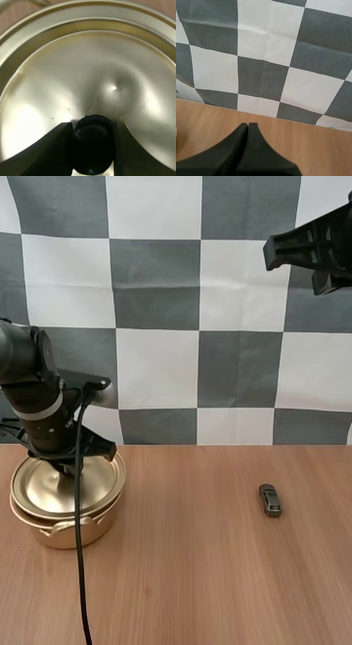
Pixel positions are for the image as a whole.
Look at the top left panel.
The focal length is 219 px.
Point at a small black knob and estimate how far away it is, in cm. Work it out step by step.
Location: (92, 138)
Opposite edges: (92, 115), (92, 175)
Span in the image = 175 - 115 = 60 px
Actual span ≈ 3.2 cm
Depth = focal length * actual span / span in the image = 219 * 3.2 / 60 = 11.7 cm
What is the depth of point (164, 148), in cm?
14.1
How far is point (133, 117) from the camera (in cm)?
14.3
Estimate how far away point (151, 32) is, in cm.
13.8
